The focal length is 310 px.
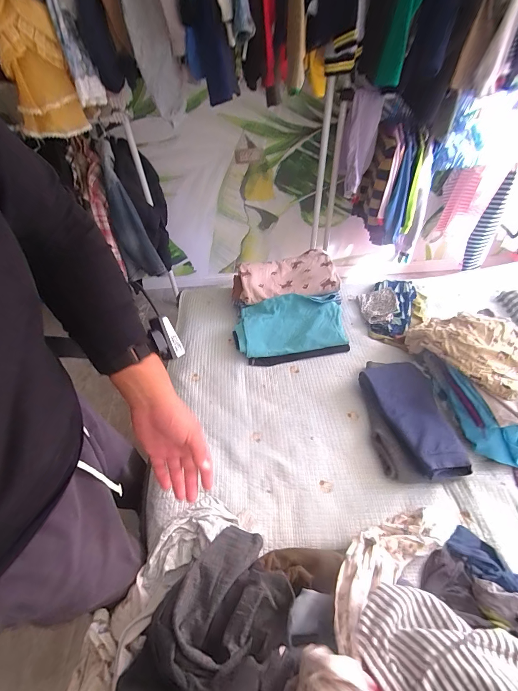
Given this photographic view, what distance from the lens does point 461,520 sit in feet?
2.504

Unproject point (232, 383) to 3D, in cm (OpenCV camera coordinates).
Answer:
(-9.3, 13.2, 107.7)

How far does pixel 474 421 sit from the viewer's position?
86.4cm

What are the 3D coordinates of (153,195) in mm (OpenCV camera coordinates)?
(-581, -825, 1722)

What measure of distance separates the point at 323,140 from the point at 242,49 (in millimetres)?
835

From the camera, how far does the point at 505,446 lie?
81.8cm

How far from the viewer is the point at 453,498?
2.613 ft

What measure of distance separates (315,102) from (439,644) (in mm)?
1975

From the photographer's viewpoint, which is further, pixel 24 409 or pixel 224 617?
pixel 224 617

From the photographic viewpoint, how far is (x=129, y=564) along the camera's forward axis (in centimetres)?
66.3

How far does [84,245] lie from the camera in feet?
1.270

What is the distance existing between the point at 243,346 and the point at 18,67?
1.215 metres

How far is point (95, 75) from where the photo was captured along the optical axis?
1.169 meters

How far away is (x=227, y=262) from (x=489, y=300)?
1.659 m

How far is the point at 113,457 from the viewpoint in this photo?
81.6 cm

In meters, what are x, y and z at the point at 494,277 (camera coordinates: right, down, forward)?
(1.047, -0.301, 1.389)

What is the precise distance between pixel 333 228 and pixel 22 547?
92.15 inches

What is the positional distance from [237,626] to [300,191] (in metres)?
2.151

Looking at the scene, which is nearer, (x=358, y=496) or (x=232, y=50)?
(x=358, y=496)

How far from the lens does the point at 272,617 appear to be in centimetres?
53.4

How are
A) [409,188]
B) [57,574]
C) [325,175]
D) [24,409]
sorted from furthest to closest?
[325,175]
[409,188]
[57,574]
[24,409]

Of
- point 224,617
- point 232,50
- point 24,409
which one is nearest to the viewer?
point 24,409
